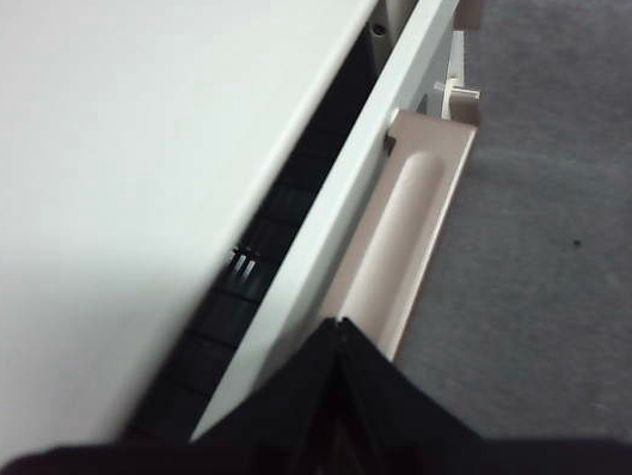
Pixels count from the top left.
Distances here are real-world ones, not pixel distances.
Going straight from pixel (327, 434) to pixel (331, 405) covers 6 millimetres.
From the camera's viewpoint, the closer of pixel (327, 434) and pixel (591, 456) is pixel (591, 456).
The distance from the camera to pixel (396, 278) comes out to 137 millimetres.
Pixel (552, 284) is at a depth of 316 millimetres.
